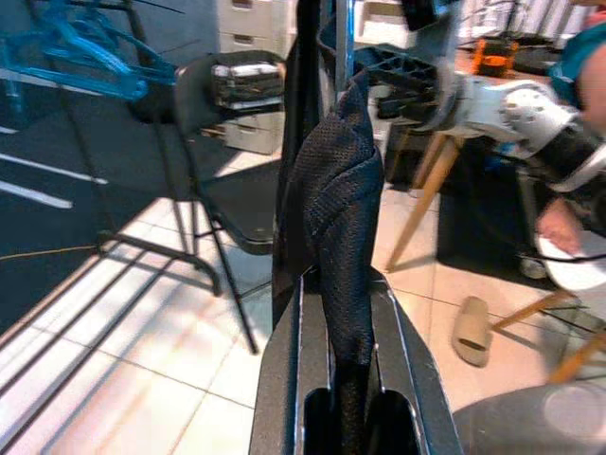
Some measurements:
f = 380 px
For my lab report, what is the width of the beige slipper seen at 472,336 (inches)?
Looks like 4.2 inches.
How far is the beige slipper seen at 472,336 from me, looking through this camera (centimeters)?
It's 112.1 centimeters away.
